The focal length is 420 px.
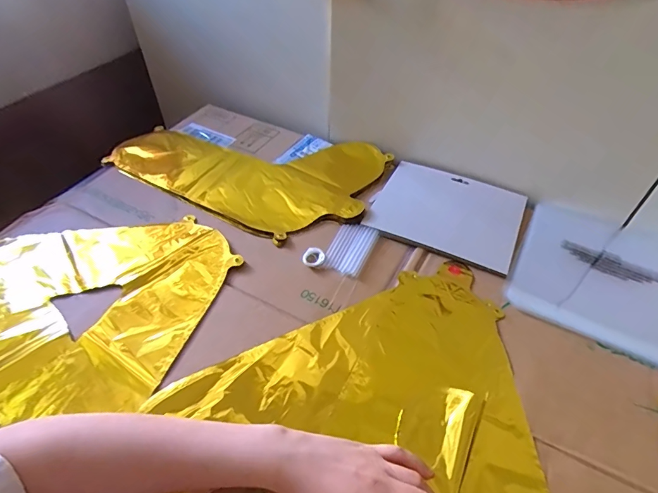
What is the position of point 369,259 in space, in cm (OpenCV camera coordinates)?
(5.1, 1.6, 52.2)

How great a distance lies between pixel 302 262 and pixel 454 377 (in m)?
0.215

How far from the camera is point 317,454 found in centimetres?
32.5

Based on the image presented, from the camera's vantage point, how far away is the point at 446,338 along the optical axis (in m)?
0.443

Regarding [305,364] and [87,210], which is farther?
[87,210]

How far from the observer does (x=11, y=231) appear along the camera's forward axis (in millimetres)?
551

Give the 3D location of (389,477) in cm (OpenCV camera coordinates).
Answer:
(4.7, 17.9, 31.8)

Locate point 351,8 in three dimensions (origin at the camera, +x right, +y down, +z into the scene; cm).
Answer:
(3.0, -31.5, 55.6)

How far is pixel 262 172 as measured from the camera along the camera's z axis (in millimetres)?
618

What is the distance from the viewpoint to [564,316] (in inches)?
18.66

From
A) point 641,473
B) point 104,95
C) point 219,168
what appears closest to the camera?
point 641,473

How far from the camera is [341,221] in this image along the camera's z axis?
0.567 meters

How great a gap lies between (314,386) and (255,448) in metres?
0.098

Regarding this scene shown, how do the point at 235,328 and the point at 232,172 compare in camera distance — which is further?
the point at 232,172

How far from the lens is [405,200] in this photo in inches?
23.80

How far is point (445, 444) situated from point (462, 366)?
83 millimetres

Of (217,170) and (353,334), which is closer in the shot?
(353,334)

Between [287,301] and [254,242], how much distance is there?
0.336 ft

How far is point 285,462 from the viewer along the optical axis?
0.311 meters

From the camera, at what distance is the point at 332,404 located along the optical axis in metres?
0.395

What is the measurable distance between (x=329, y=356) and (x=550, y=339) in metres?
0.243

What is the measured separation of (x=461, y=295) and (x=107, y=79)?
3.074ft

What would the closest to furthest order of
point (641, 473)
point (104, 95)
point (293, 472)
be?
point (293, 472) < point (641, 473) < point (104, 95)
